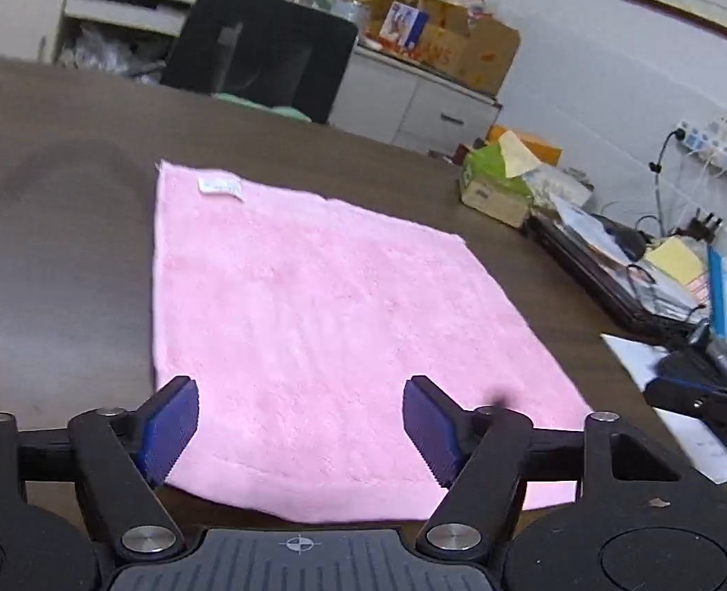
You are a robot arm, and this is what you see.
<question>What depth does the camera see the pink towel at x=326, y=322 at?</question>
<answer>32.7 cm.</answer>
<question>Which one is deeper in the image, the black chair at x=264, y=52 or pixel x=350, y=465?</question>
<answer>The black chair at x=264, y=52.</answer>
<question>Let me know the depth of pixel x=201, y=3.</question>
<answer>110.9 cm.</answer>
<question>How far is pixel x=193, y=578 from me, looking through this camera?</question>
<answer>5.2 cm.</answer>
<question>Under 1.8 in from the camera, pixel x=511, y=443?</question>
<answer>No.</answer>
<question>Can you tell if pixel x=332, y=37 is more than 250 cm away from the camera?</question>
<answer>No.</answer>
